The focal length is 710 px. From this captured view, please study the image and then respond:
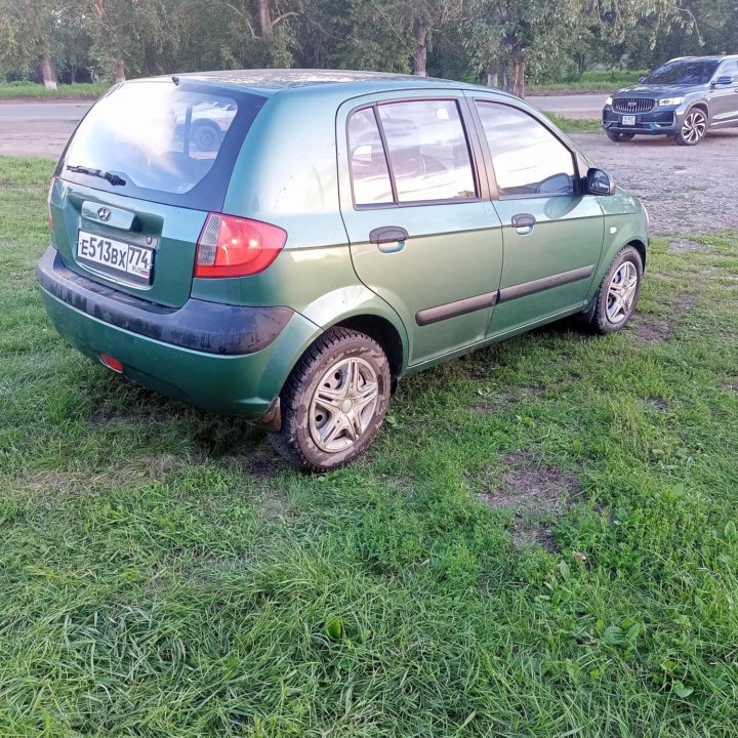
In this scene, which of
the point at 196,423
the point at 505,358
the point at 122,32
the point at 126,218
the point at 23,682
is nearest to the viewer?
the point at 23,682

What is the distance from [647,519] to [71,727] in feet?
6.98

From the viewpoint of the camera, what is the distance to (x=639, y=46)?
33344 mm

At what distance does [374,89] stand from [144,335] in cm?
152

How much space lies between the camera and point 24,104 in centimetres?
2595

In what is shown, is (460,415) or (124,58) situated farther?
(124,58)

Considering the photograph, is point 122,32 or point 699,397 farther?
point 122,32

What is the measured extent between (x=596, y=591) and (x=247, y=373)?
1.51 metres

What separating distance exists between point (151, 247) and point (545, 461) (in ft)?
6.57

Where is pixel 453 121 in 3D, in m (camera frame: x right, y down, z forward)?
(0.43, -1.25, 3.55)

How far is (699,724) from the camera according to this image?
6.57 ft

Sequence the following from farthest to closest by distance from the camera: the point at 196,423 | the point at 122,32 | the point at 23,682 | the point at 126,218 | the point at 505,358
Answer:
the point at 122,32 → the point at 505,358 → the point at 196,423 → the point at 126,218 → the point at 23,682

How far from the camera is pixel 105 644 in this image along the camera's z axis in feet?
7.17

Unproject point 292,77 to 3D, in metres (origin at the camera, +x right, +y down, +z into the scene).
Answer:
(-0.36, -1.36, 3.28)

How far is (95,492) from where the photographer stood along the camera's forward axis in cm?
293

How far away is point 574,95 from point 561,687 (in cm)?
2902

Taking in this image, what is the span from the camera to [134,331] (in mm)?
2902

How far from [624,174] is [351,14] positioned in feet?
63.4

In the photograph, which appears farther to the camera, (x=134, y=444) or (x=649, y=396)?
(x=649, y=396)

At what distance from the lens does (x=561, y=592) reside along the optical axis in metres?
2.42

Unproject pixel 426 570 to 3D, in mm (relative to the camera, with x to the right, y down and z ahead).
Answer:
(210, 729, 2551)

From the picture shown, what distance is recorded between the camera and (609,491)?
3023mm

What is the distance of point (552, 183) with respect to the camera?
411 centimetres
